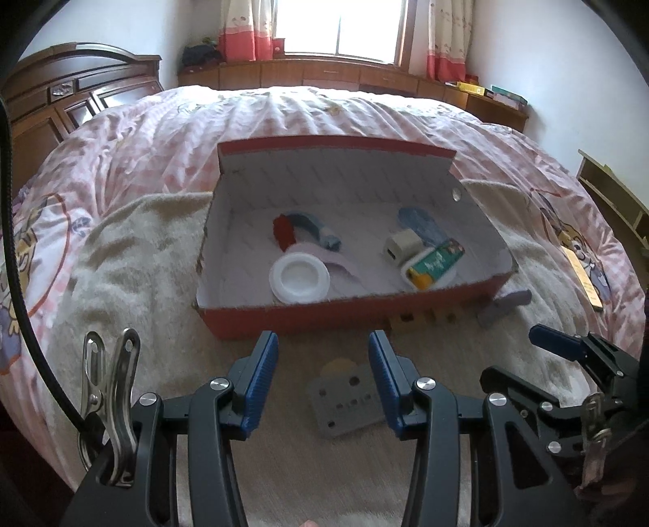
the spot at (170,371) → the spot at (391,125) length (cm)	56.0
measured depth of the spot at (145,335) (cm)	17.2
estimated 3D distance, the cream towel at (122,260) to the spot at (145,335) (cm)	10.1
viewer distance to the spot at (195,262) (cm)	22.9
nearest pick (the cream towel at (122,260), the spot at (391,125))	cream towel at (122,260)
